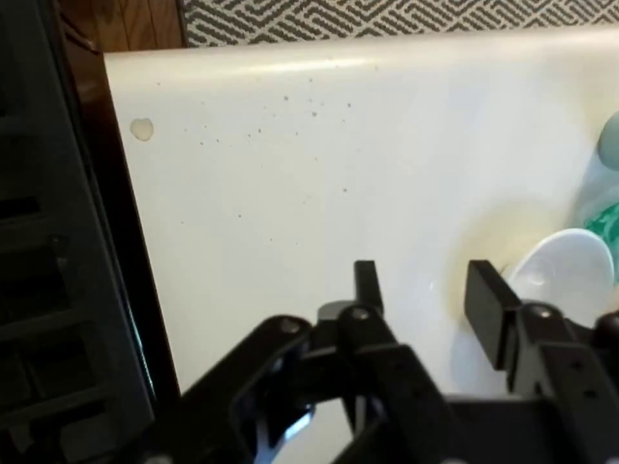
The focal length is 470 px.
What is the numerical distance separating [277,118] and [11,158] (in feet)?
0.492

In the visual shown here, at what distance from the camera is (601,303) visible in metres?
0.412

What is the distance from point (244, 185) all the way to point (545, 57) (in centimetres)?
24.9

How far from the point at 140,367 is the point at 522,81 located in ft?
1.114

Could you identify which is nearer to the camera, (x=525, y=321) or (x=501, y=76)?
(x=525, y=321)

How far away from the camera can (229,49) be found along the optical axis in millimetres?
302

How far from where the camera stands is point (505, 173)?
37.5cm

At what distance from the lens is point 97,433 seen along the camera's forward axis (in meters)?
0.326

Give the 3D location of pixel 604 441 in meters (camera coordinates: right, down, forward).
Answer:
(0.046, 0.033, 0.071)

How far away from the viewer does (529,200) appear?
1.282ft

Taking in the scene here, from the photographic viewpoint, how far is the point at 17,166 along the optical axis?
0.264 metres

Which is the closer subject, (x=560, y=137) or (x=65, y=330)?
(x=65, y=330)

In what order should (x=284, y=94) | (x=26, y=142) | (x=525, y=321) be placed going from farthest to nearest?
(x=284, y=94) > (x=26, y=142) > (x=525, y=321)

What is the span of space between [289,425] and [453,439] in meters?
0.055

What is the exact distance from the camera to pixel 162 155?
0.978ft

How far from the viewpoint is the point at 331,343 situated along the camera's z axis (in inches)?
4.75

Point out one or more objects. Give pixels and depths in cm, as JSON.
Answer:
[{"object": "white bowl", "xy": [568, 270], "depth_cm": 40.9}]

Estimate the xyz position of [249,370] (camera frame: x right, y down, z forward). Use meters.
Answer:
(-0.013, 0.030, 0.102)
